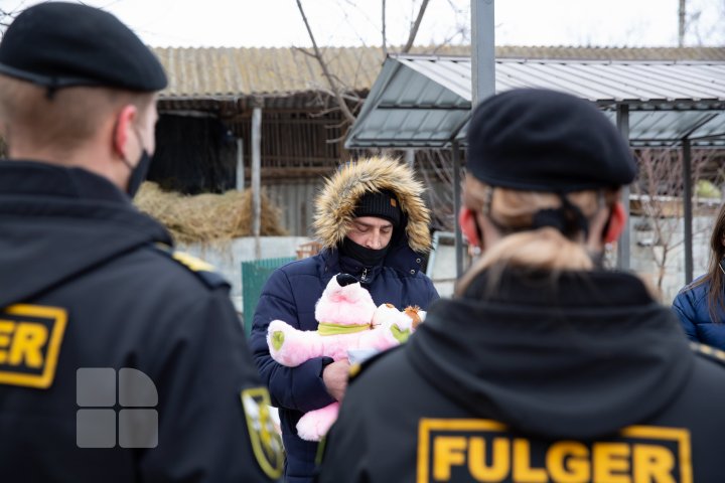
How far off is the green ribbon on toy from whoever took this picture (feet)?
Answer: 13.0 ft.
